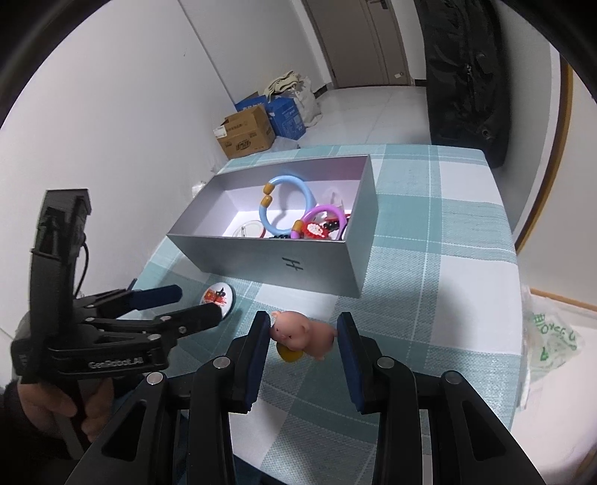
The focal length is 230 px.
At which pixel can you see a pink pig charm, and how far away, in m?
[302,334], 0.108 m

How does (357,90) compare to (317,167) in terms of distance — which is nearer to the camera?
(317,167)

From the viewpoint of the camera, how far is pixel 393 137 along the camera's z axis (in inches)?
42.56

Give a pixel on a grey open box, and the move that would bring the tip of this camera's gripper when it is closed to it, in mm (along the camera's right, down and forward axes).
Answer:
[269, 257], offset (-26, -37, 31)

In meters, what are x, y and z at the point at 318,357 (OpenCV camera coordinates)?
(0.007, 0.054, 0.118)

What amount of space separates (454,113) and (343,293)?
393mm

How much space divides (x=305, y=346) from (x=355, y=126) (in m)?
1.503

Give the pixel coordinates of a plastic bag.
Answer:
(552, 343)

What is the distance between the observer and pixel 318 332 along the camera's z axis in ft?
0.372

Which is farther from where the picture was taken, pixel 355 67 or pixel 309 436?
pixel 355 67

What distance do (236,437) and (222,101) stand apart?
1.494 metres

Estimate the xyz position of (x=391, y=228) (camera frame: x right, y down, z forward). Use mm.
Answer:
(77, -27, 195)

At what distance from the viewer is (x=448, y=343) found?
0.123m

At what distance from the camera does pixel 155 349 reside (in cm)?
9.4

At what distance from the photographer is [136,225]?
85.9 centimetres

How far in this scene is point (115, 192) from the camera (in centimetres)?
72.7

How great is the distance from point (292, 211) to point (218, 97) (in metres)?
1.291

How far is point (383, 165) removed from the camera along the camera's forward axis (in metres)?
0.257

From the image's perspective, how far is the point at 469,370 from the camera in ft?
0.347

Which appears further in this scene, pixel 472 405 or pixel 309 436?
pixel 309 436
